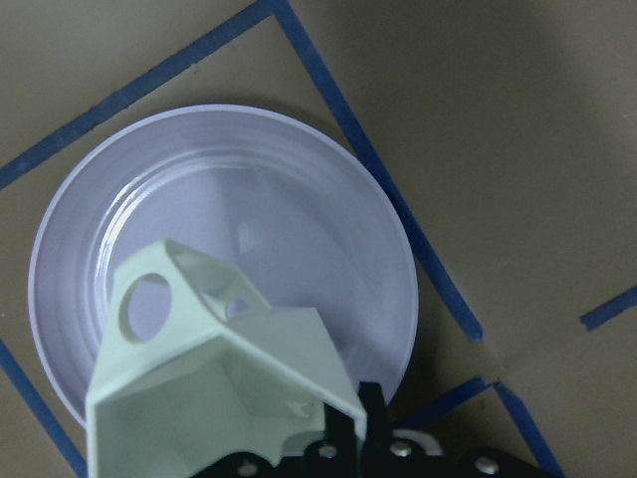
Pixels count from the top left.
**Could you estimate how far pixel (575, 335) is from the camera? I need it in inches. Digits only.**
10.1

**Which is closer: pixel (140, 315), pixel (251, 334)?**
pixel (251, 334)

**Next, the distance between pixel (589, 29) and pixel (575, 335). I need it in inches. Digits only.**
6.5

